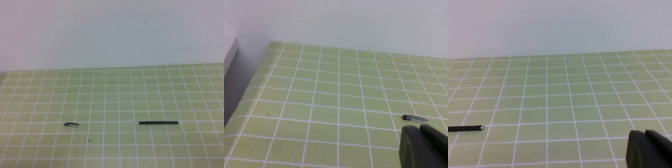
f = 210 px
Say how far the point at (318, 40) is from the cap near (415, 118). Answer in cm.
32.3cm
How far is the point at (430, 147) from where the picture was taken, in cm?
8.7cm
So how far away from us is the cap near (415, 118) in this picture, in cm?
40.6cm
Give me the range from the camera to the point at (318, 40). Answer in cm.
58.1cm
